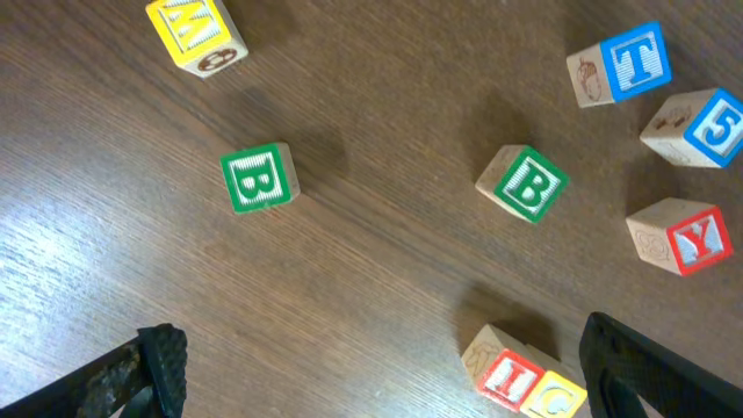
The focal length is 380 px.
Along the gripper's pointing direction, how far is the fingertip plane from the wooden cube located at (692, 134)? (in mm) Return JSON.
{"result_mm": 118}
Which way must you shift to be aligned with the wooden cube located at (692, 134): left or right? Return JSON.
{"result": "right"}
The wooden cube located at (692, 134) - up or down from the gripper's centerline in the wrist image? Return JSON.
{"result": "up"}
